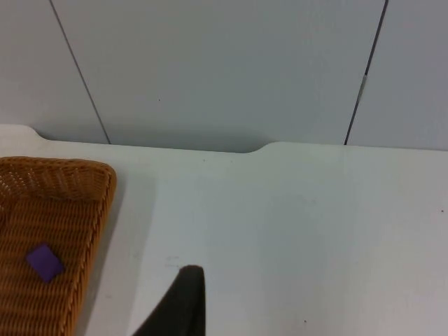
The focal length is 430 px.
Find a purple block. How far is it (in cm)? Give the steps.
Position in the image: (40, 258)
Edges: (34, 250), (55, 275)
Size in the image = √((55 − 34)² + (275 − 250)²) = 33 px
Real size ≈ 4.4 cm
Depth = focal length × real size ÷ size in the image = 430 × 4.4 ÷ 33 = 57.3 cm
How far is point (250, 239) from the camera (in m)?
0.60
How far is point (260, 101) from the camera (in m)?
0.63
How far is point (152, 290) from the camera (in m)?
0.56
